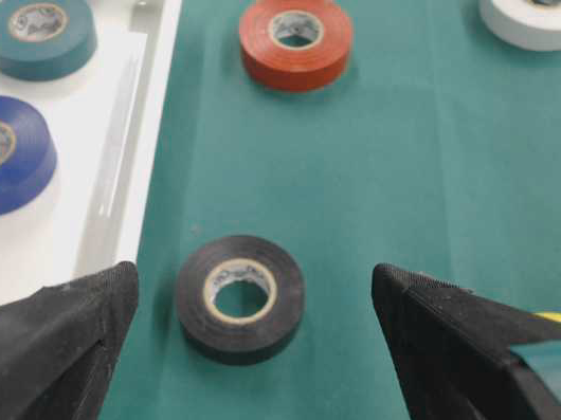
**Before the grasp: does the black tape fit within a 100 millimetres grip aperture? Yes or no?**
Yes.

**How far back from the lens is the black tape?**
325 millimetres.

